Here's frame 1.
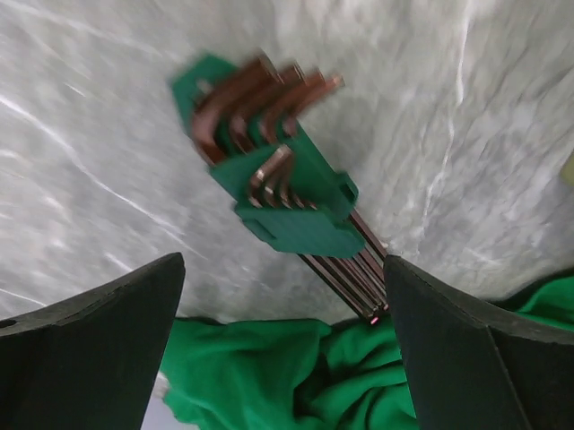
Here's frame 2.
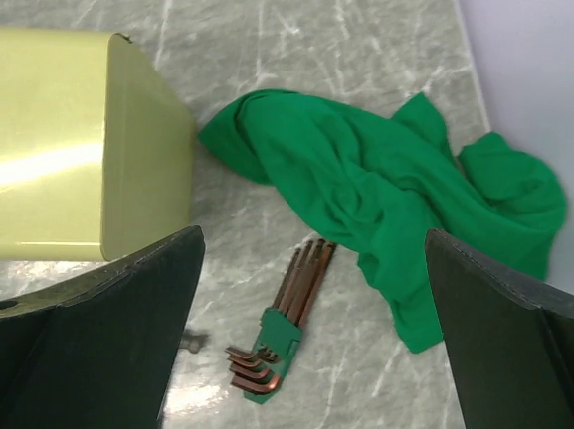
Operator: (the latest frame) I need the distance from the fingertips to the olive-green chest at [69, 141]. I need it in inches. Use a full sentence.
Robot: The distance separating the olive-green chest at [69, 141] from the fingertips is 7.1 in.
